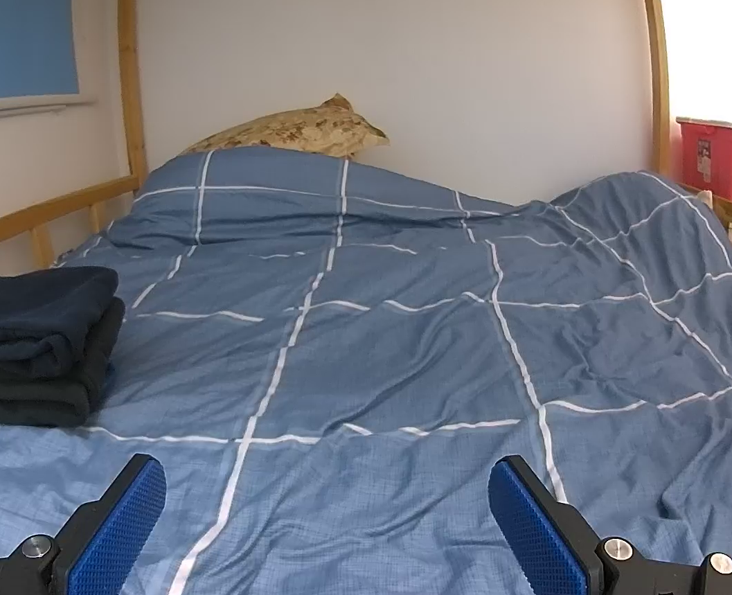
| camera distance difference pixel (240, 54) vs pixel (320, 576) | 39.1 inches |
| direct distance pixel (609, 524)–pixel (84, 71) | 67.8 inches |
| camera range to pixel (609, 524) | 10.5 inches |
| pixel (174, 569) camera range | 9.1 inches |
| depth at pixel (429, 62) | 47.8 inches |
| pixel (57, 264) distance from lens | 36.8 inches |
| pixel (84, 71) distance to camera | 43.0 inches |
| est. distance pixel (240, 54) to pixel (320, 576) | 58.1 inches |
